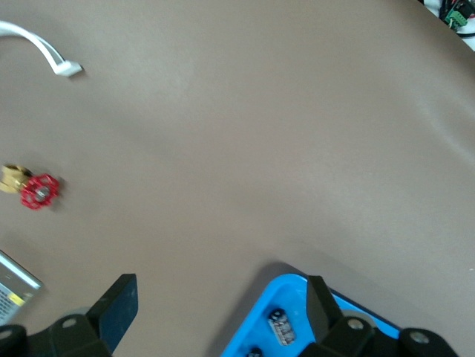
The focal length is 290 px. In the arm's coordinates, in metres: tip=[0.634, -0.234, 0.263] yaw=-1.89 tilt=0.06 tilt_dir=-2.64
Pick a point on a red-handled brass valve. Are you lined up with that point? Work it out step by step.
Red-handled brass valve: at (38, 190)
Going straight down, the gripper lands at: (225, 200)
Offset right in the image ~ -0.248 m
Offset up in the image ~ 0.027 m
Image right, in the arm's axes = (cos(yaw), sin(yaw)) = (cos(-1.89), sin(-1.89)) = (-0.314, -0.949)
Image up, in the arm's axes = (-sin(yaw), cos(yaw)) = (0.949, -0.314)
Move = offset right * image right + offset up * image up = -0.248 * (-0.314, -0.949) + 0.027 * (0.949, -0.314) = (0.103, 0.227) m
Target = tip + move = (0.634, -0.234) + (0.103, 0.227) = (0.737, -0.007) m
Length of the move = sqrt(0.103**2 + 0.227**2) = 0.249 m
Lined up (within 0.02 m)? 0.249 >= 0.02, so no
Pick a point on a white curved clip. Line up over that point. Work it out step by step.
White curved clip: at (63, 67)
Going straight down, the gripper lands at: (225, 200)
Offset right in the image ~ -0.206 m
Offset up in the image ~ 0.186 m
Image right, in the arm's axes = (cos(yaw), sin(yaw)) = (cos(-1.89), sin(-1.89)) = (-0.314, -0.949)
Image up, in the arm's axes = (-sin(yaw), cos(yaw)) = (0.949, -0.314)
Move = offset right * image right + offset up * image up = -0.206 * (-0.314, -0.949) + 0.186 * (0.949, -0.314) = (0.241, 0.137) m
Target = tip + move = (0.634, -0.234) + (0.241, 0.137) = (0.875, -0.097) m
Length of the move = sqrt(0.241**2 + 0.137**2) = 0.277 m
Already lined up (within 0.02 m)? 0.277 >= 0.02, so no
